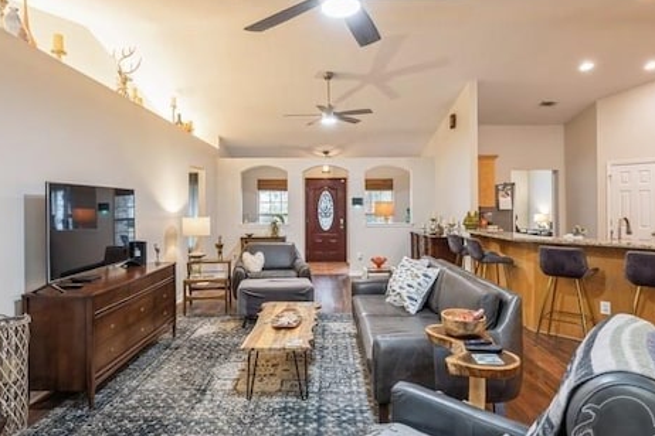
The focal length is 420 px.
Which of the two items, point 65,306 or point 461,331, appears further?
point 65,306

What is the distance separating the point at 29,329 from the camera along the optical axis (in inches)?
103

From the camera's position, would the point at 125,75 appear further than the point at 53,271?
Yes

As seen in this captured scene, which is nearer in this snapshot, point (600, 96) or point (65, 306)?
point (65, 306)

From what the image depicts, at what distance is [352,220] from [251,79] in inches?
137

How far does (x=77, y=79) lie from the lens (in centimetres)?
353

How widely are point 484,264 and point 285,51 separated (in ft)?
12.1

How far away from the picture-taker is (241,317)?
471 cm

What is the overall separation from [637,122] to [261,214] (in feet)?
25.4

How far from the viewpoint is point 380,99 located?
6856mm

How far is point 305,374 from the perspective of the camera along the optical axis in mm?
3057

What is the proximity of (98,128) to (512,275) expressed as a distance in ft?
15.2

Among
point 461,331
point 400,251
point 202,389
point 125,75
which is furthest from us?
point 400,251

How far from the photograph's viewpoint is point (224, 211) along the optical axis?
853cm

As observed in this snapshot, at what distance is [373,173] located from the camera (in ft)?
35.0

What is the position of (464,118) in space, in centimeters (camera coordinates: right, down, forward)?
(203, -149, 633)

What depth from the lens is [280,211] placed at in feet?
35.0

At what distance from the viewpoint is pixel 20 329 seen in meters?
2.48

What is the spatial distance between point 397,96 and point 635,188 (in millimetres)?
3799

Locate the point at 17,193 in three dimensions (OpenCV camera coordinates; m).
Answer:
(-2.05, -0.17, 2.77)

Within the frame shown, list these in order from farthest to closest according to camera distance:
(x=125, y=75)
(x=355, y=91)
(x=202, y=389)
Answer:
(x=355, y=91) > (x=125, y=75) > (x=202, y=389)

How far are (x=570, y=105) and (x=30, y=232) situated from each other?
7.61 m

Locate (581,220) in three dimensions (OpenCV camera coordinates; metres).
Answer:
(4.49, 0.03, 7.53)
